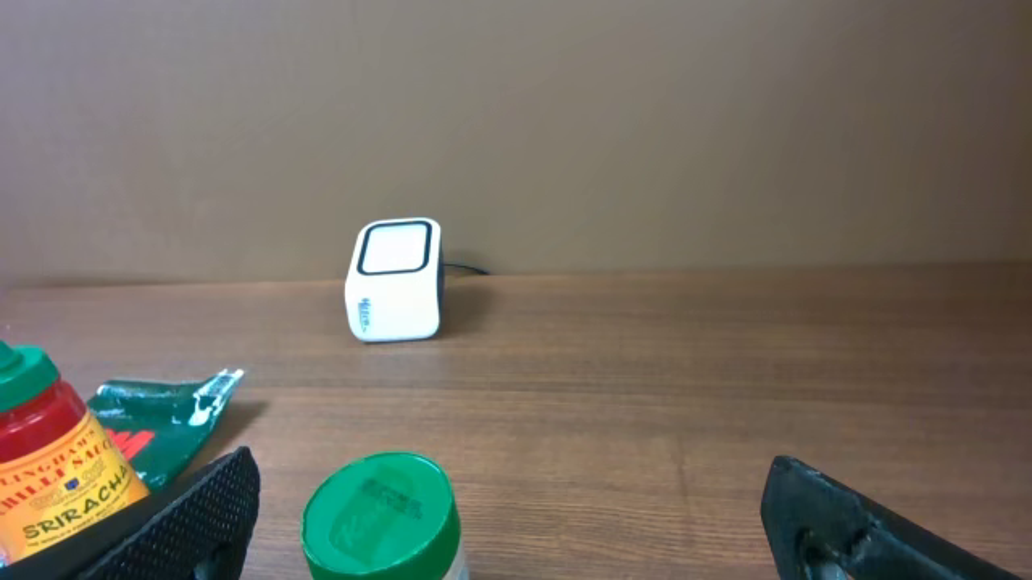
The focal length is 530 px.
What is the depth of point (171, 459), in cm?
36.2
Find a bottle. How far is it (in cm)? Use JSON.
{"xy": [70, 482], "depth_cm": 22.6}
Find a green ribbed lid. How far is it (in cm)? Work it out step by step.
Location: (381, 530)
Opposite edges: (303, 516), (457, 516)
Span in pixels = 457 - 303 = 154 px
Real span ~ 6.5 cm
Distance from the camera = focal length * real span / span in pixels = 530 * 6.5 / 154 = 22.4 cm
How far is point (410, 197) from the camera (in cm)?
61.7
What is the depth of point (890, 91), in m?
0.52
